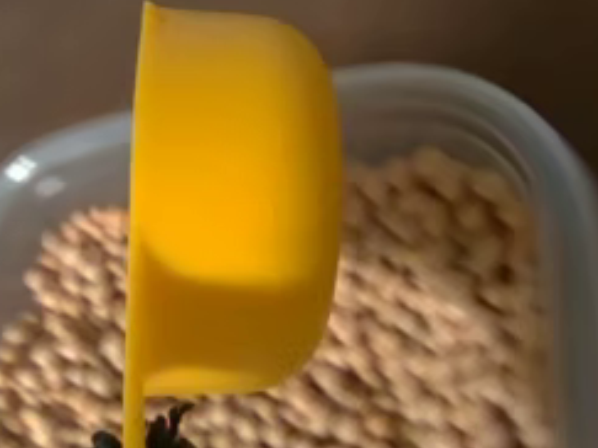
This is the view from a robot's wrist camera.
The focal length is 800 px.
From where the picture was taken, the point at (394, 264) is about 19.0 cm away.
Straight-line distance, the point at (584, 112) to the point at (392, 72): 8.3 cm.
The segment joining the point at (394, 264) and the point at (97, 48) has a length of 18.5 cm.
